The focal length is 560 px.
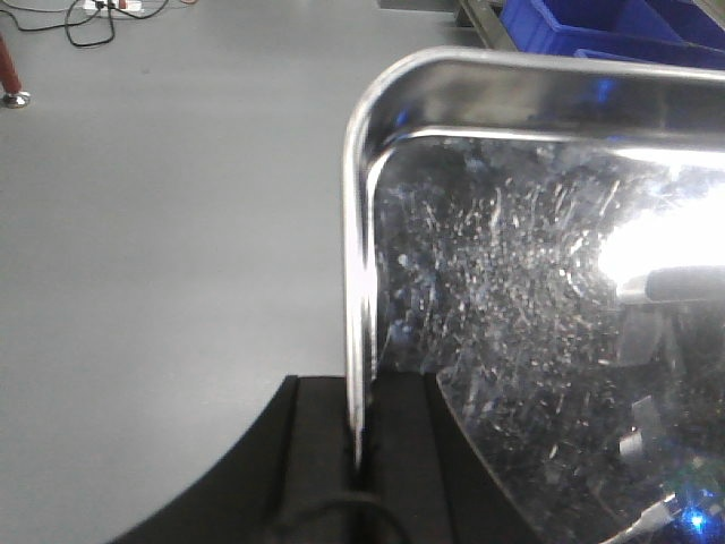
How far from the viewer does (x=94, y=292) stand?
1379 mm

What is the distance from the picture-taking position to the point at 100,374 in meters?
1.25

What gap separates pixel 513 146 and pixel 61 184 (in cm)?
165.3

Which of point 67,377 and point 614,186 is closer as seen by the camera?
point 614,186

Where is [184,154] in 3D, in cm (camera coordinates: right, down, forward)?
(-50.8, -28.4, 172.8)

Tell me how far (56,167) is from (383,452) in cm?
177.6

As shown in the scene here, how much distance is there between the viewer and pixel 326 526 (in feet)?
0.28

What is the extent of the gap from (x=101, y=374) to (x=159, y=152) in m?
0.74

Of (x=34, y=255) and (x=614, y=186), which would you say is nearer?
(x=614, y=186)

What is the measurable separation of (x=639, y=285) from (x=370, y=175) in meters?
0.10

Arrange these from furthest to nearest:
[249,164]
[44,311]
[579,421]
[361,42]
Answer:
[361,42]
[249,164]
[44,311]
[579,421]

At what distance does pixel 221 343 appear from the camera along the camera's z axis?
4.374 feet

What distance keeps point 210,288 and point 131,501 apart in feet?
1.69

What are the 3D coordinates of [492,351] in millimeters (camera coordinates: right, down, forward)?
(43, 32, 170)

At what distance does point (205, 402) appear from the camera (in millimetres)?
1238

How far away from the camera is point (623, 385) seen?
0.18 m

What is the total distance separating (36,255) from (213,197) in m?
0.47

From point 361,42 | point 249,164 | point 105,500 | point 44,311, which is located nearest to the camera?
point 105,500

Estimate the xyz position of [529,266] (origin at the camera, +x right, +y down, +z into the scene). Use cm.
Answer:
(5.8, 0.6, 18.1)

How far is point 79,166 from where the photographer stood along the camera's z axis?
1.65 metres

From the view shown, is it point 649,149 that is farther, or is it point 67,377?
point 67,377

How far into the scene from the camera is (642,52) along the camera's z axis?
55.59 inches

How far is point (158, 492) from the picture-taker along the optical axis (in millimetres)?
1112
